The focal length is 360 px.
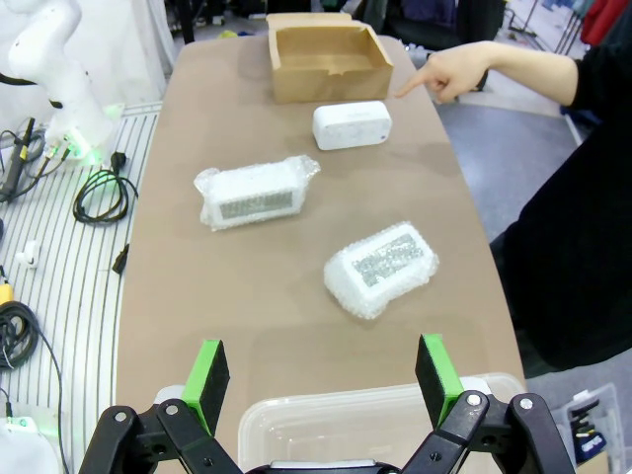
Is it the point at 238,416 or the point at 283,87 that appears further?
the point at 283,87

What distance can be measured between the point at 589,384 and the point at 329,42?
1.856 m

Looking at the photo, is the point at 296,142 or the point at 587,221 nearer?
the point at 587,221

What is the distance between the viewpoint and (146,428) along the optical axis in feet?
0.293

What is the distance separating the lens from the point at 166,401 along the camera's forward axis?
9.7 centimetres

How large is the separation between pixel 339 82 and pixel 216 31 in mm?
2308

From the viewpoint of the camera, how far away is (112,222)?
2.286ft

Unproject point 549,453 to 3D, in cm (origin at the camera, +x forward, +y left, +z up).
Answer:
(6.6, -5.8, -5.2)

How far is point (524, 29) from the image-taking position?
9.394 ft

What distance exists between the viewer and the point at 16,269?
24.63 inches

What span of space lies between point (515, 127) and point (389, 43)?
1698 millimetres

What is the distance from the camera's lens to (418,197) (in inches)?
23.88

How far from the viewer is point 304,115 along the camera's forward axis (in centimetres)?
69.5

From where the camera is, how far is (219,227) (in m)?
0.542

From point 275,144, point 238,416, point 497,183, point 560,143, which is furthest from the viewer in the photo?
point 560,143

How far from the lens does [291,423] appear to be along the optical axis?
385 mm

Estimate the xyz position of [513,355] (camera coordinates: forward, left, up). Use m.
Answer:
(0.476, -0.302, -0.169)

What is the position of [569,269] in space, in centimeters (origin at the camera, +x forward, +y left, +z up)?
(50.5, -42.9, -4.2)

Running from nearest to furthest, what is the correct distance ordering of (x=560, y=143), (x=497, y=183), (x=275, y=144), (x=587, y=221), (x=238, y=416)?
(x=238, y=416) → (x=587, y=221) → (x=275, y=144) → (x=497, y=183) → (x=560, y=143)

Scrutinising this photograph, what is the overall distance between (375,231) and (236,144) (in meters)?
0.304

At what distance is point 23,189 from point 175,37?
2.180m

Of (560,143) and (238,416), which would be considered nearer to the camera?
(238,416)

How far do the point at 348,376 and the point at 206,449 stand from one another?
0.404m
